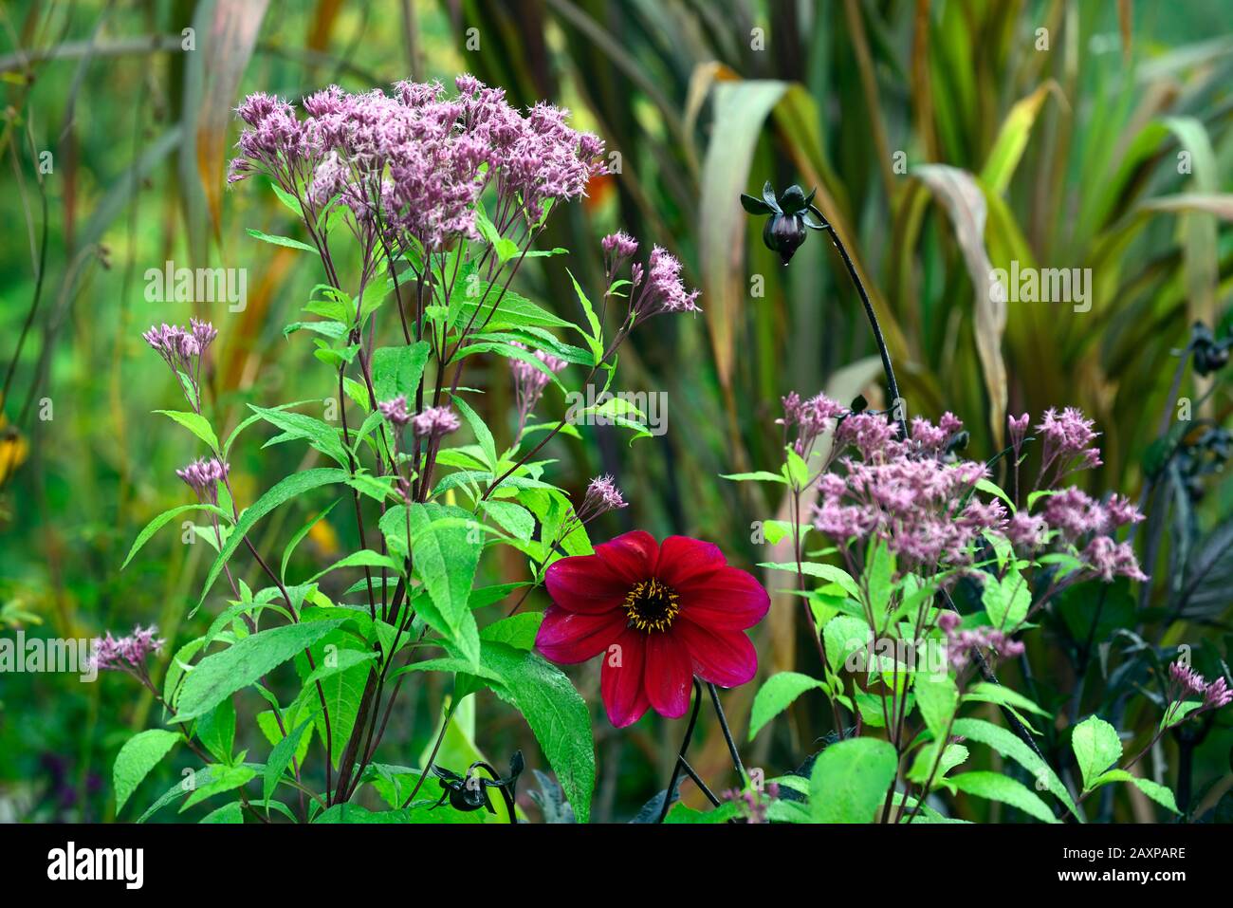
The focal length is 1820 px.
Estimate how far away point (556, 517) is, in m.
0.76
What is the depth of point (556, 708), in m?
0.71
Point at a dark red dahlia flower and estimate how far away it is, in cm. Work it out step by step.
Location: (653, 620)
Edges: (545, 613), (752, 625)
Span in the image = sqrt((752 - 545)^2 + (625 - 613)^2) = 207 px
True span: about 8.5 cm
Depth = focal length * true span / span in the image = 1820 * 8.5 / 207 = 74.7 cm
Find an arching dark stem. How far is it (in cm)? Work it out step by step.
Location: (874, 324)
Edges: (814, 209), (905, 435)
Span in the image = sqrt((905 - 814)^2 + (435 - 209)^2) = 244 px
True span: about 9.9 cm
Depth = focal length * true span / span in the image = 1820 * 9.9 / 244 = 73.8 cm
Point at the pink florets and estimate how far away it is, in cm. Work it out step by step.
Location: (417, 157)
Edges: (239, 146), (602, 164)
Span in the image = sqrt((602 - 239)^2 + (164 - 146)^2) = 363 px
True span: about 13.8 cm
Depth = focal length * true span / span in the image = 1820 * 13.8 / 363 = 69.2 cm
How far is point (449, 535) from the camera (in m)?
0.67
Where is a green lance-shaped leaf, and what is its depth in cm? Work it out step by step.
Location: (549, 717)
Edges: (502, 643), (590, 817)
Span in the image = sqrt((590 - 502)^2 + (817 - 643)^2) = 195 px
True span: about 7.6 cm
Depth = focal length * true span / span in the image = 1820 * 7.6 / 195 = 70.9 cm
